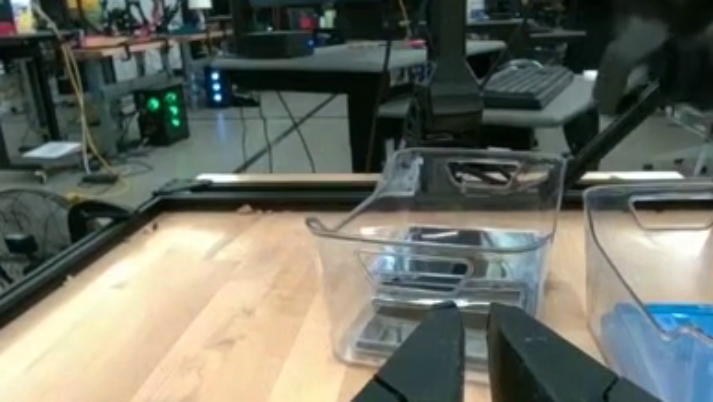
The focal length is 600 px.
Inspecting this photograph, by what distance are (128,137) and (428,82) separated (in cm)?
408.3

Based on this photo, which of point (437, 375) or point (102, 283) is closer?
point (437, 375)

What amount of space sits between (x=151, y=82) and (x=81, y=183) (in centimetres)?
107.6

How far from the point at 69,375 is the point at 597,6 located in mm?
458

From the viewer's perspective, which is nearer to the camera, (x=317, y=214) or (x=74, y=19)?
(x=317, y=214)

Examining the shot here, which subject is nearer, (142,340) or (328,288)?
(328,288)

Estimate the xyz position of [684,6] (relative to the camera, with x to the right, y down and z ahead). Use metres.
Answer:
(0.194, -0.115, 0.336)

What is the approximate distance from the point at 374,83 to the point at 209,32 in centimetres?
399.9

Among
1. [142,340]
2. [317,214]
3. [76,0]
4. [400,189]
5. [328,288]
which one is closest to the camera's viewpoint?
[328,288]

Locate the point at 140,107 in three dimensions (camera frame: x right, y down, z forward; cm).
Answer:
(-151.2, -65.5, 439.7)

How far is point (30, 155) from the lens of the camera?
390.1 cm

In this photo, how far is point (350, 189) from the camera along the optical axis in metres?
0.799

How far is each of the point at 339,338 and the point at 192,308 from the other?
0.166 meters

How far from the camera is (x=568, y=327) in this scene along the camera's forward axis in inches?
18.31

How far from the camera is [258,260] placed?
0.641 meters

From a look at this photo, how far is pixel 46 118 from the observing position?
4.000 metres

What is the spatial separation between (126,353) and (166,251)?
21.1cm

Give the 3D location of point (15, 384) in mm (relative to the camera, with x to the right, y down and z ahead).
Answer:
(-247, 134, 453)

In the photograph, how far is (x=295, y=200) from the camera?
0.790 meters

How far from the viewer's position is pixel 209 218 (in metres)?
0.785

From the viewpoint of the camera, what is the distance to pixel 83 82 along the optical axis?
403.9 centimetres

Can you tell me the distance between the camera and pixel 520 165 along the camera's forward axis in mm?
581

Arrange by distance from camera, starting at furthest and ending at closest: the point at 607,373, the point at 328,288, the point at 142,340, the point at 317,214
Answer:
the point at 317,214 > the point at 142,340 > the point at 328,288 > the point at 607,373
